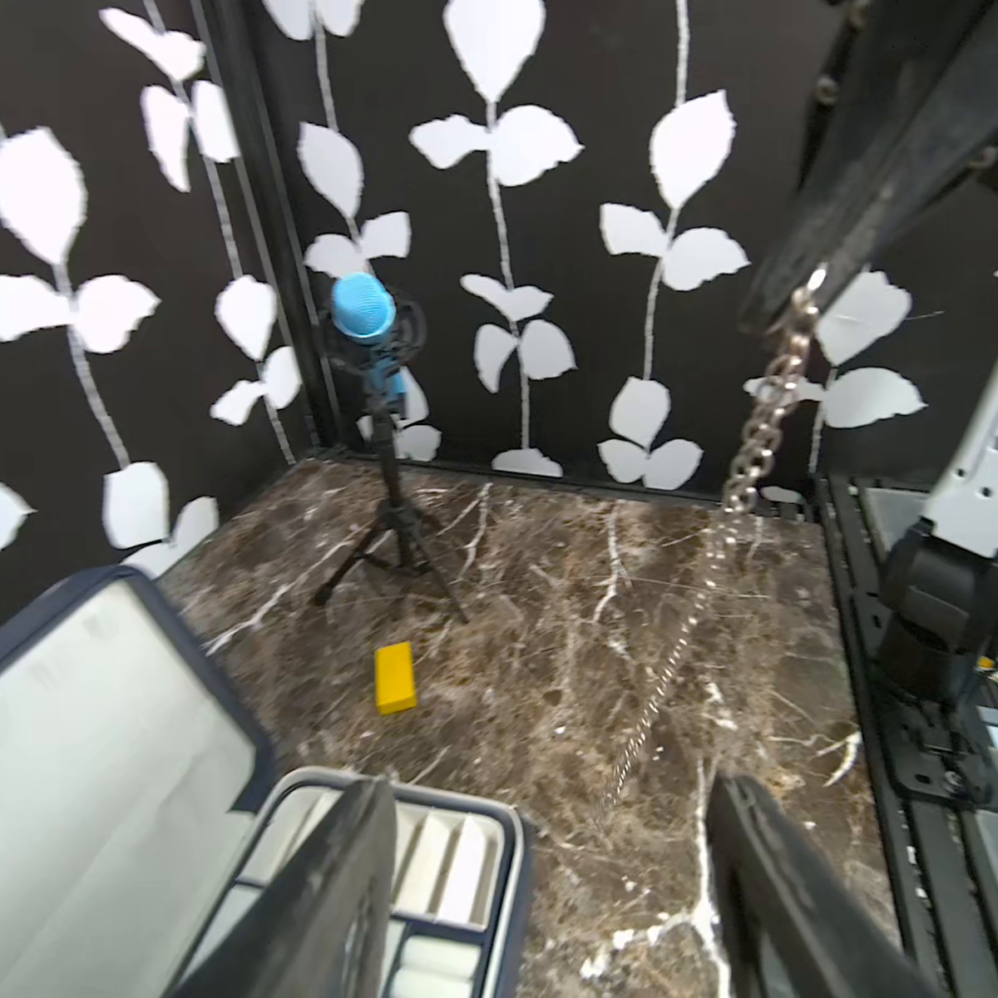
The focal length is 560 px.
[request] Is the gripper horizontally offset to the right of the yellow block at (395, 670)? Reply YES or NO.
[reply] YES.
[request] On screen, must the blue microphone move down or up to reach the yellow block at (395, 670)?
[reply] Down.
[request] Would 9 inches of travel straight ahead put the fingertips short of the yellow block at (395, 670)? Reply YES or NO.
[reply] YES.
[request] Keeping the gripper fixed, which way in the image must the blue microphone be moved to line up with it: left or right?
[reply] Right.
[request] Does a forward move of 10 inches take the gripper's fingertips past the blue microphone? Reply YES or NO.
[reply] NO.
